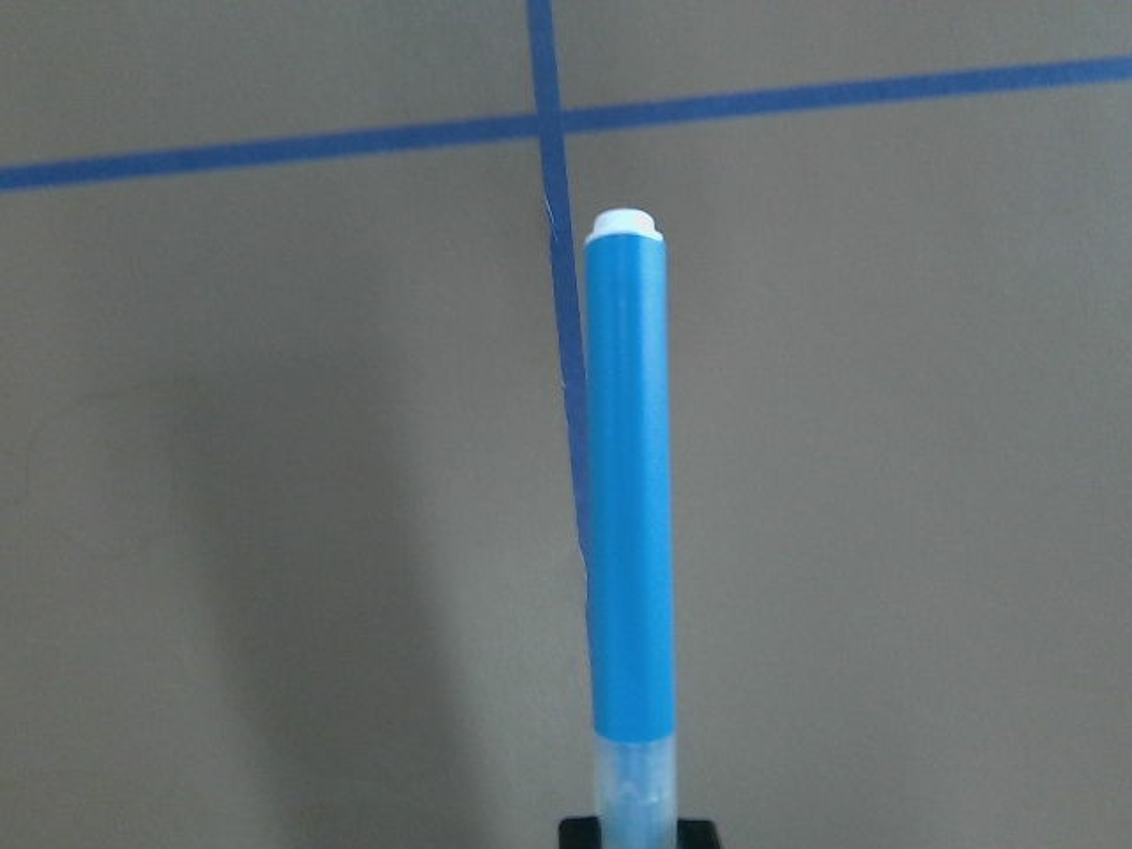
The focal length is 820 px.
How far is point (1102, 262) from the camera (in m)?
0.349
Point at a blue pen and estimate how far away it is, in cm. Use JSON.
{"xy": [630, 478], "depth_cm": 13.9}
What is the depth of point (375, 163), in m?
0.334
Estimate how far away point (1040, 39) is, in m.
0.340
